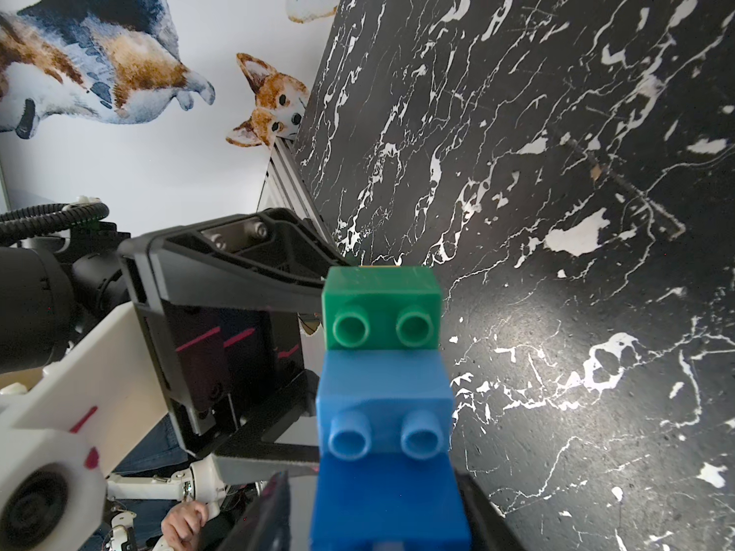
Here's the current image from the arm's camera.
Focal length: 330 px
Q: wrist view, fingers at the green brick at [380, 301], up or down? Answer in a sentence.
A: In this camera frame, the fingers aim at the green brick at [380, 301] once they move up.
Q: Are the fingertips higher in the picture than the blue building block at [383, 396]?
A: No.
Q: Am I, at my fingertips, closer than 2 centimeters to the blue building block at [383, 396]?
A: no
